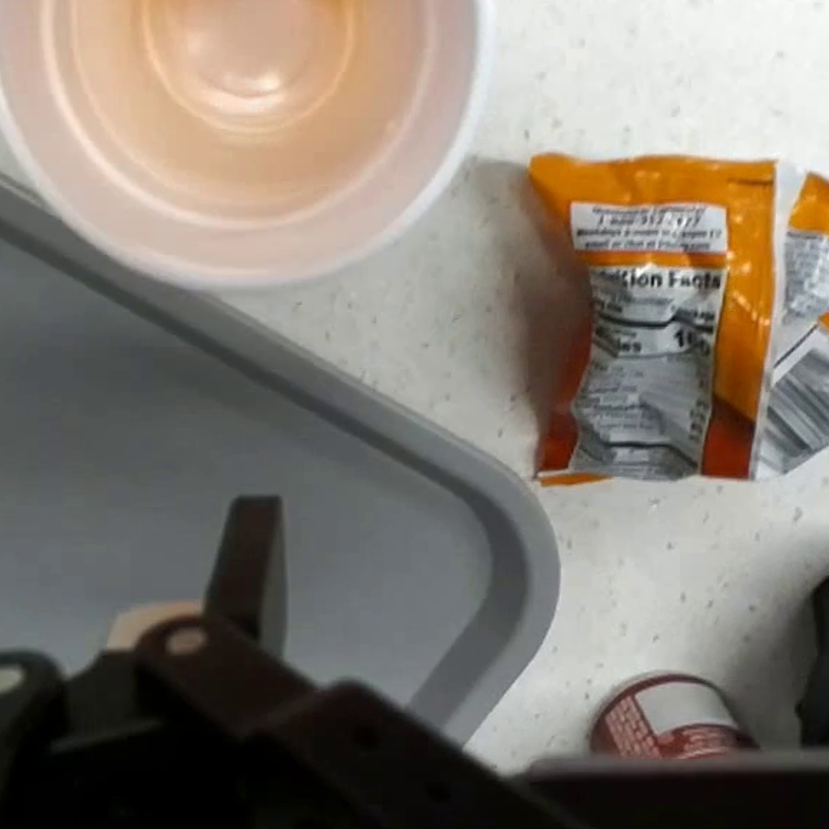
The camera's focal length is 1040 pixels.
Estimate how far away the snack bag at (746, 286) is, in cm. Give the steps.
True span ≈ 8.9 cm
Endpoints: (743, 162), (752, 477)
Span in pixels = √((752 − 743)² + (477 − 162)²) = 315 px
Depth = focal length × true span ÷ span in pixels = 1040 × 8.9 ÷ 315 = 29.4 cm
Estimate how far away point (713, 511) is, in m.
0.367
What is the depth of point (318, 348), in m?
0.333
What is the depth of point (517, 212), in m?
0.323
